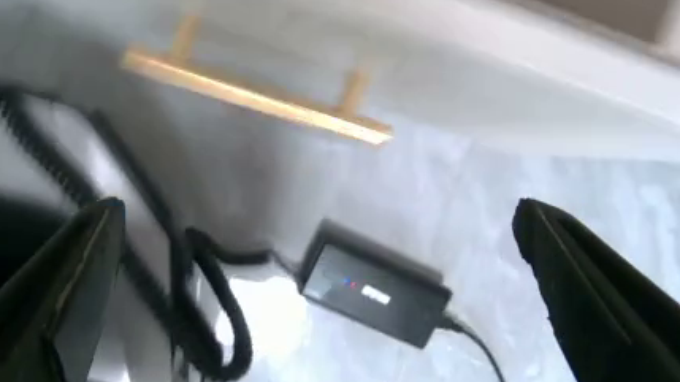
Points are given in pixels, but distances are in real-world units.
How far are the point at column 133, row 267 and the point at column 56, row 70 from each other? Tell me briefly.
I'd say 351 millimeters.
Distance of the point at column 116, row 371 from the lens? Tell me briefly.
542 millimeters.
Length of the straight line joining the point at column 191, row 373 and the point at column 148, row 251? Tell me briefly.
Just about 159 millimeters.
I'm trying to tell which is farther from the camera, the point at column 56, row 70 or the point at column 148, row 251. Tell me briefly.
The point at column 56, row 70, by depth.
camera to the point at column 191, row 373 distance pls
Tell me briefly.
Looks like 585 millimeters.
